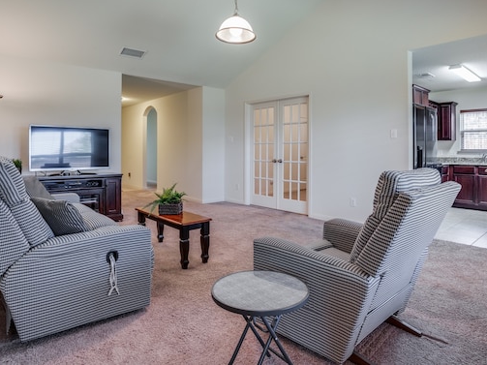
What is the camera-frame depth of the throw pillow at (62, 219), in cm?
192.5
